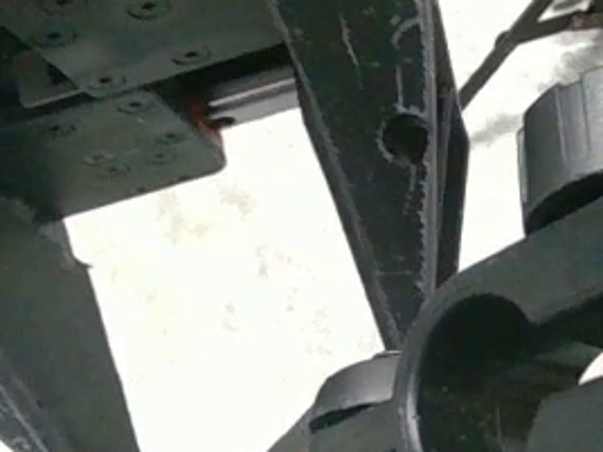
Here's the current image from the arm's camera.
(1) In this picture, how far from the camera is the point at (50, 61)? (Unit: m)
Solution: 0.160
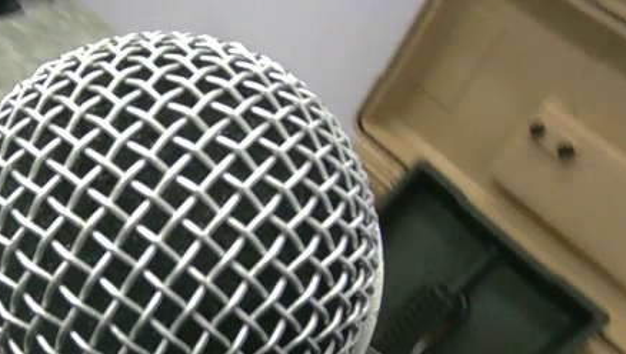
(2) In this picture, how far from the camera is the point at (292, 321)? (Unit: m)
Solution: 0.068
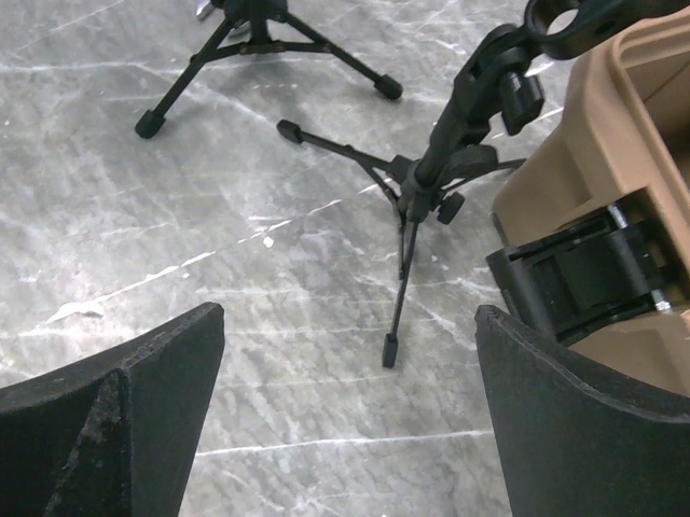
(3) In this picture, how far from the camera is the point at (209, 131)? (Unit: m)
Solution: 0.356
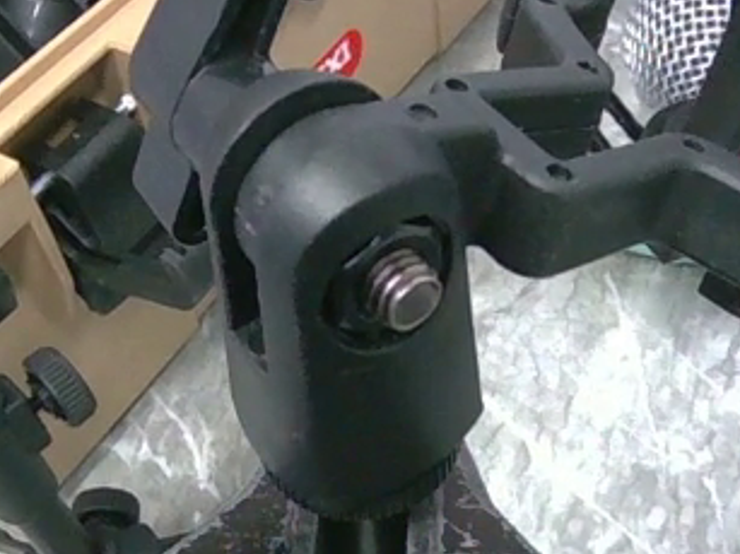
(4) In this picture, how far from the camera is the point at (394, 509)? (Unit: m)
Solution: 0.104
